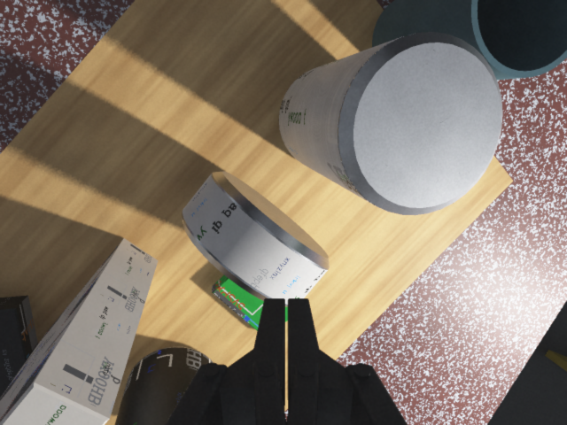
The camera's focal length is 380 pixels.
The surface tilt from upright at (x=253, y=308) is 90 degrees.
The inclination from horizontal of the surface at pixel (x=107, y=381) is 90 degrees.
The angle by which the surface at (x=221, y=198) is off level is 55 degrees.
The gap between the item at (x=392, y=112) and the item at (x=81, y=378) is 113 mm.
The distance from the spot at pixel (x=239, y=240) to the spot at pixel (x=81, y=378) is 80 mm.
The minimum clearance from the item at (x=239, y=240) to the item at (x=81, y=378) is 43 mm.
